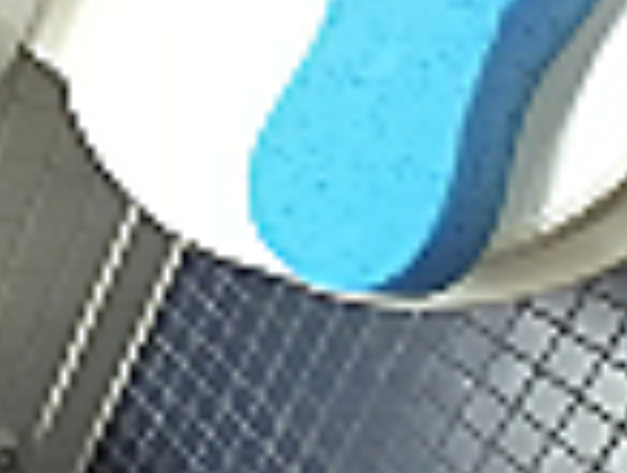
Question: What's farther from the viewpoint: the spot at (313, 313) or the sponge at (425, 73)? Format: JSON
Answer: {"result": "spot at (313, 313)"}

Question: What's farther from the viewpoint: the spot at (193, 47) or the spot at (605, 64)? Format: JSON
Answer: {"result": "spot at (193, 47)"}

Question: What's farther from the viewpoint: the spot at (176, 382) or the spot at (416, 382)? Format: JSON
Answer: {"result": "spot at (176, 382)"}

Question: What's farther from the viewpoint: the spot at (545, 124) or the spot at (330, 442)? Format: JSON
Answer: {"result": "spot at (330, 442)"}

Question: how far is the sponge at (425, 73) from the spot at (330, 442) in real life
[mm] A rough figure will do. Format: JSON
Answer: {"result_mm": 729}

